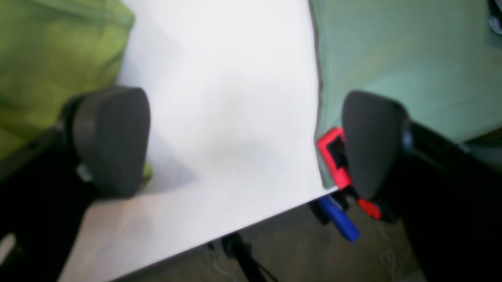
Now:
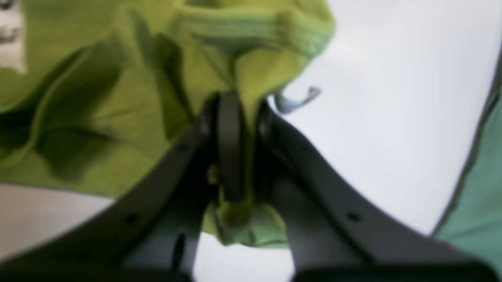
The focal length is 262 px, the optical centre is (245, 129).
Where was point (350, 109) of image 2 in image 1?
[154, 1]
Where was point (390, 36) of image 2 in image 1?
out of view
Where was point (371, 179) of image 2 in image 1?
[221, 77]
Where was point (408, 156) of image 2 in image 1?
[251, 41]
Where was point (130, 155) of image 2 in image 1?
out of view
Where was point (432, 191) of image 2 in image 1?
[297, 72]
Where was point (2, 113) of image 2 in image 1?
out of view
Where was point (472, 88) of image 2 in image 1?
out of view
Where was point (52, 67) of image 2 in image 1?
out of view
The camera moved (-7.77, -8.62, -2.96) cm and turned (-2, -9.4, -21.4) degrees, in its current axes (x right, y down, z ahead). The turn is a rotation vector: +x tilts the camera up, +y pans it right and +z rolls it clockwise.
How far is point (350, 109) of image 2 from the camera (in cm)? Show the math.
Same point in image 1: (154, 1)
Lens distortion: small
With the camera's turn undone = (154, 1) rotated by (2, 9.4, 21.4) degrees = (251, -23)
Disparity in y = -23 − 109 = -132 px
Pixels from centre = -23 − 129 = -152 px
Depth = (focal length × move down − pixels from centre × move ahead) ÷ disparity = (262 × (-8.62) − (-152) × (-2.96)) ÷ (-132) = (-2258.44 − 449.92) ÷ (-132) = -2708.36 ÷ (-132) = 20.5 cm
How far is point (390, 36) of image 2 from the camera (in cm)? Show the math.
Same point in image 1: out of view, so can't triangulate
Estimated depth ≈ 19.5 cm
